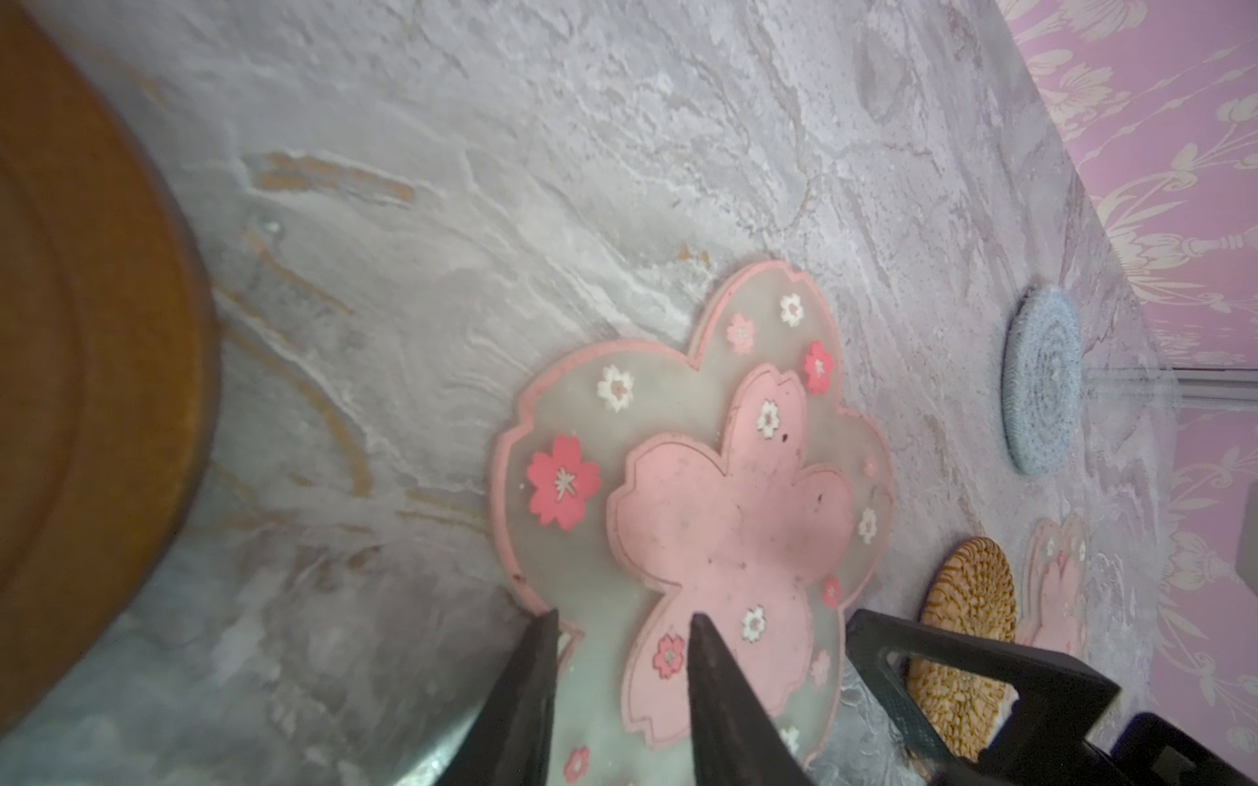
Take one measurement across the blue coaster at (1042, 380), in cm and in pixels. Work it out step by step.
Real size: about 10.0 cm
Edges: (1041, 286), (1041, 473)
Size in pixels = 473 - 286 = 187 px
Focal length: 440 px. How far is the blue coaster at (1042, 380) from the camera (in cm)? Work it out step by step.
Distance from the camera = focal length * real size / size in pixels = 440 * 10.0 / 187 = 23.5 cm
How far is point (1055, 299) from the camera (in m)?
0.255
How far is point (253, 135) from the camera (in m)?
0.068
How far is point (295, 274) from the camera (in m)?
0.072
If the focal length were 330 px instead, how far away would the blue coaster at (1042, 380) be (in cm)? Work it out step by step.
Distance from the camera = focal length * real size / size in pixels = 330 * 10.0 / 187 = 17.6 cm
